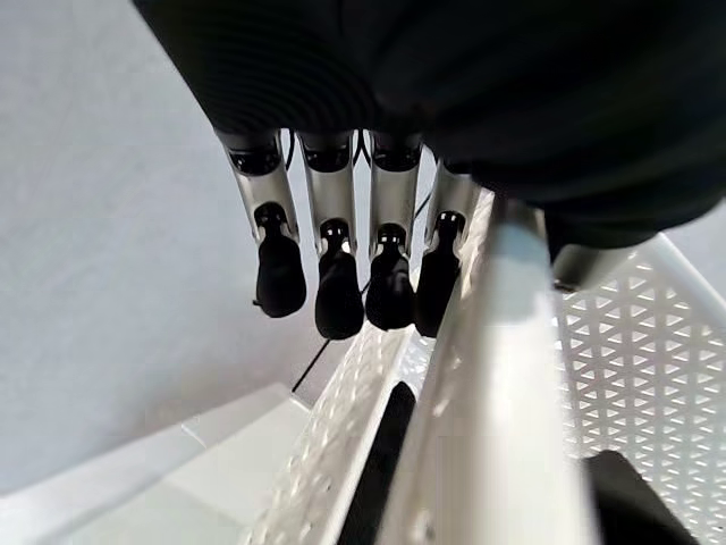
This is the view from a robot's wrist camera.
> Tell me how far into the scene the spot at (388, 169) sits, measured from the camera. I need it in cm.
10.8
> Is the spot at (563, 328) or the spot at (111, 281) the nearer one?
spot at (563, 328)
> Please verify whether the lens is less than 10 centimetres from the spot at (221, 52). Reply YES or NO.
YES
> What's the camera depth reading for the spot at (572, 313) (cm)?
18.4
> Say the depth of the spot at (129, 110). I need it in cm.
57.3
> how far is it the spot at (563, 328) to the spot at (572, 313)
I need it in cm.
0.9
